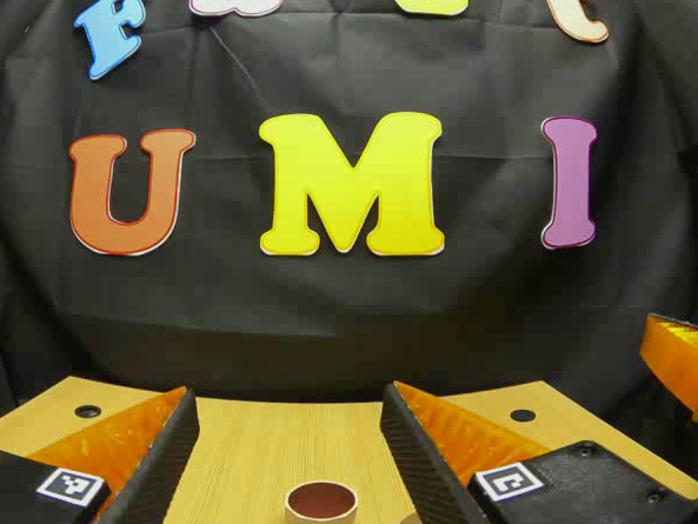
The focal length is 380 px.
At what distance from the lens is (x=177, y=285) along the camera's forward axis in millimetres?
644

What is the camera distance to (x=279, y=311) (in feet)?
2.190

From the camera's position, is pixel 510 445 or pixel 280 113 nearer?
pixel 510 445

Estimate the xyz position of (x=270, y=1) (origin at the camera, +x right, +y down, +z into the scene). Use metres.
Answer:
(-0.149, -0.644, 0.624)

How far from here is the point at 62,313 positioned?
0.607 meters

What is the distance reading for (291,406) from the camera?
0.649 meters

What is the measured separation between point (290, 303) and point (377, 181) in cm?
29.6

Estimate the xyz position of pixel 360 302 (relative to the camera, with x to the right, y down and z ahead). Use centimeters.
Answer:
(2.2, 8.3, 68.0)

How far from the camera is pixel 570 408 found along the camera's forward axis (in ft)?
1.971

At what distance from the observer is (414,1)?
25.43 inches

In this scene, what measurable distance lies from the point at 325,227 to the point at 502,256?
34.6 cm

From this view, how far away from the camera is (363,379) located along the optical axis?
69.9cm

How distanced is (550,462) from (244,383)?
0.674 m

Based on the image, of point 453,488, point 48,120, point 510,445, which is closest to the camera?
point 453,488

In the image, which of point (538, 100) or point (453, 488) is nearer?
point (453, 488)

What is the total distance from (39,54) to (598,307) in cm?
144.9

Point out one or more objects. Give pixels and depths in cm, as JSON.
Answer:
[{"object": "wooden bench", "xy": [251, 465], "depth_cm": 46.1}, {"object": "cup", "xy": [320, 515], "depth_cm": 31.2}]

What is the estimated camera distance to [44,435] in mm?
390
